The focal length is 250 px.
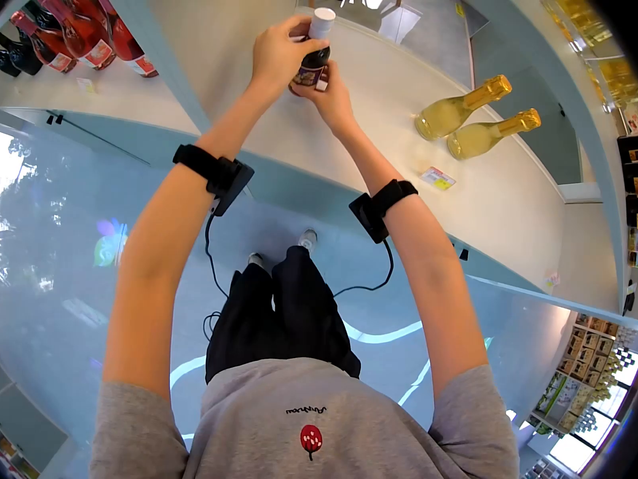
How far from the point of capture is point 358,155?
1.009ft

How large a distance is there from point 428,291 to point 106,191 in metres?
1.018

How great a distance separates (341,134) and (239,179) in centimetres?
14.9

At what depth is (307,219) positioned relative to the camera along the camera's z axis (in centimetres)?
134.8

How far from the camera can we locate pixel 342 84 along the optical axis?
0.304m

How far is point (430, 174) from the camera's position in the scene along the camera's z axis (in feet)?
1.404

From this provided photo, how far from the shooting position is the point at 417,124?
437mm

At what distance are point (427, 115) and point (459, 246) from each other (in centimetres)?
34.7

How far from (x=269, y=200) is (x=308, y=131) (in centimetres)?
90.8

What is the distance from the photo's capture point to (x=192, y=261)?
51.09 inches

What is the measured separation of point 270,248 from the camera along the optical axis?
1320 mm

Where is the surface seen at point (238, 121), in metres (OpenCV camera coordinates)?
(-0.074, -0.112, 0.204)

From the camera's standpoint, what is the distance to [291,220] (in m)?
1.326

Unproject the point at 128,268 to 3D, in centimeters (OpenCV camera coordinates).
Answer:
(-16.2, 2.5, 16.3)

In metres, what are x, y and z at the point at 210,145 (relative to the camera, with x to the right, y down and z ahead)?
(-0.096, -0.086, 0.195)

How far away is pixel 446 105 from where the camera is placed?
0.358 m
